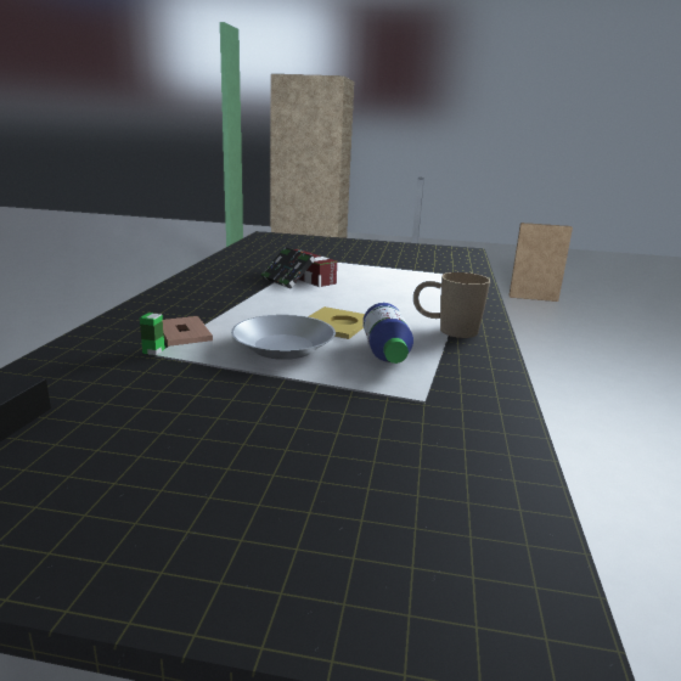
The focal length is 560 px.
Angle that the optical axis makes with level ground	21 deg
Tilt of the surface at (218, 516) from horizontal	0 deg
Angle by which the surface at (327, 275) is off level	90 deg
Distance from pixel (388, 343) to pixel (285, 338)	6.8 inches
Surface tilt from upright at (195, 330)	90 deg
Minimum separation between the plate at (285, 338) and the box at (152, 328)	3.5 inches
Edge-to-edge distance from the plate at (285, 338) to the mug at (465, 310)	6.0 inches
